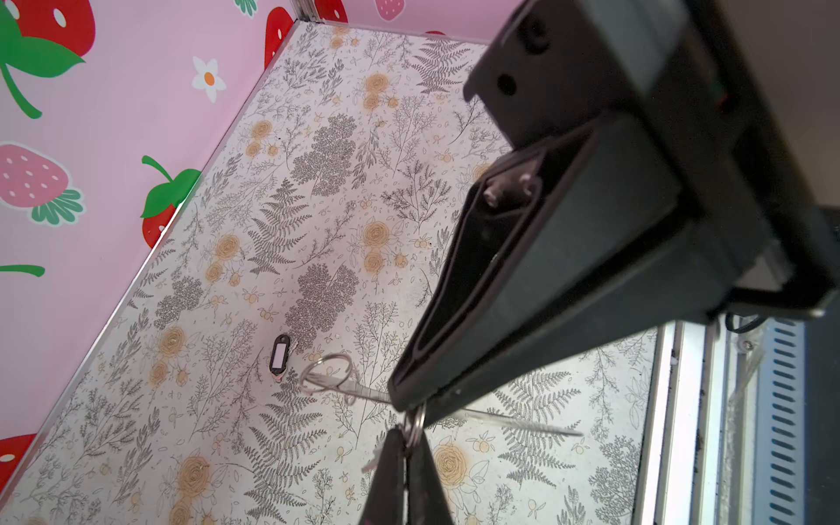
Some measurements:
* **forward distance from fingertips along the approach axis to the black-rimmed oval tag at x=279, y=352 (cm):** 24.9
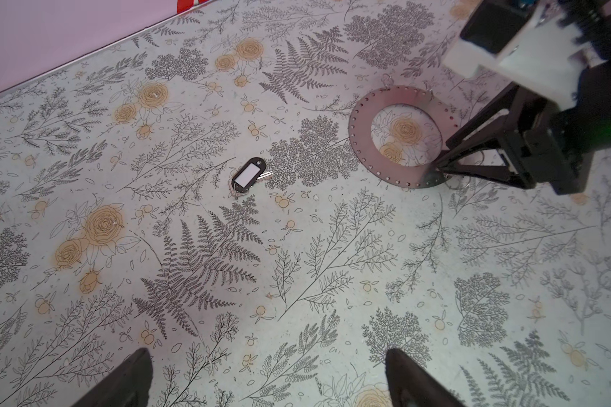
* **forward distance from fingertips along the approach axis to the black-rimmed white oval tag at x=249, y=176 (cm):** 20.6
